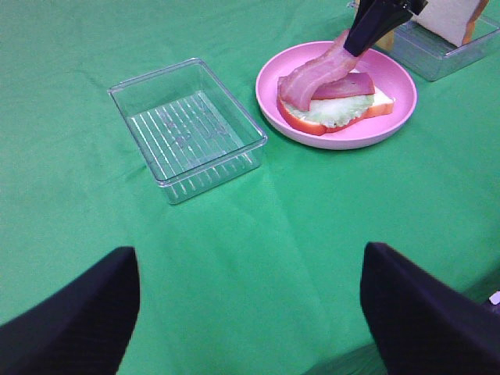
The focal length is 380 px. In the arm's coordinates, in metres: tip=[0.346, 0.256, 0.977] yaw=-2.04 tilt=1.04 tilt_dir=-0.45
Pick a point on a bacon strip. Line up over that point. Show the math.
Bacon strip: pixel (298, 87)
Spot straight below the gripper: below the image
Offset right in the image ≈ 0.062 m
Offset up in the image ≈ 0.345 m
Image right, in the arm's axes = (cos(yaw), sin(yaw)) = (cos(-2.04), sin(-2.04)) = (-0.452, -0.892)
Image up, in the arm's axes = (-sin(yaw), cos(yaw)) = (0.892, -0.452)
Move = offset right * image right + offset up * image up = 0.062 * (-0.452, -0.892) + 0.345 * (0.892, -0.452) = (0.280, -0.211) m
New position = tip + move = (0.346, 0.256) + (0.280, -0.211) = (0.626, 0.045) m
Distance to move = sqrt(0.280^2 + (-0.211)^2) = 0.351 m
Already lined up (within 0.02 m)? 0.351 >= 0.02, so no
